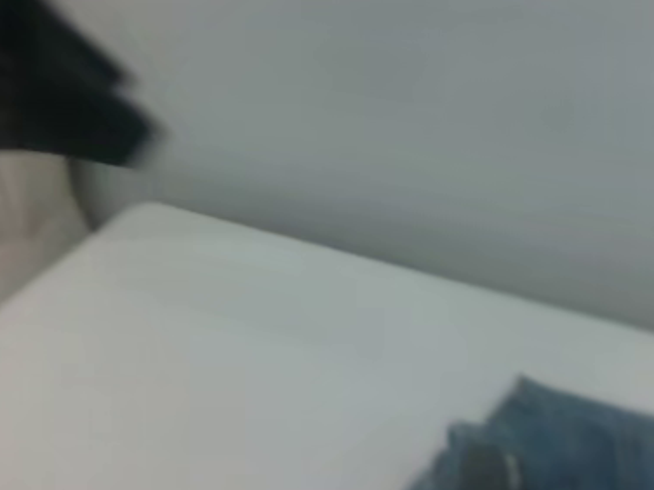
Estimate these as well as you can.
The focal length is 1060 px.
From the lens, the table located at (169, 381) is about 97.7cm away.
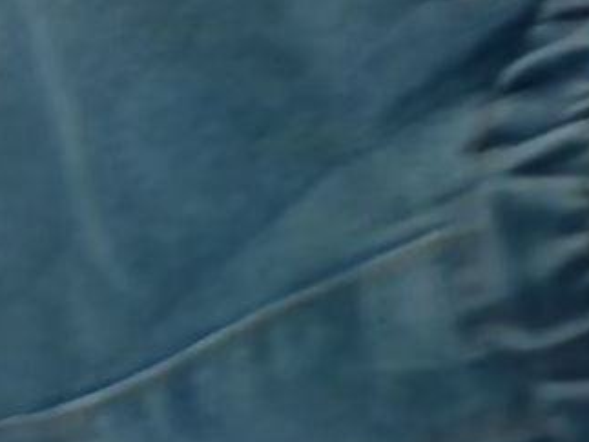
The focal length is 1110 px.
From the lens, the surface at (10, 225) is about 31.4cm away.
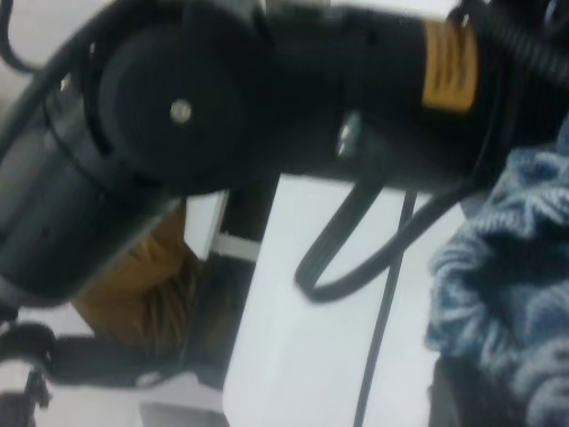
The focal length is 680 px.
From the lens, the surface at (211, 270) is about 203.6cm away.
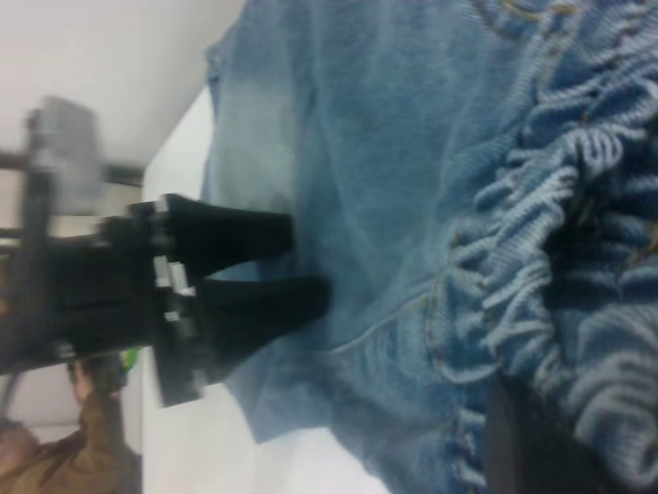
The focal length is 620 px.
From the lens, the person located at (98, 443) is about 201.8cm away.
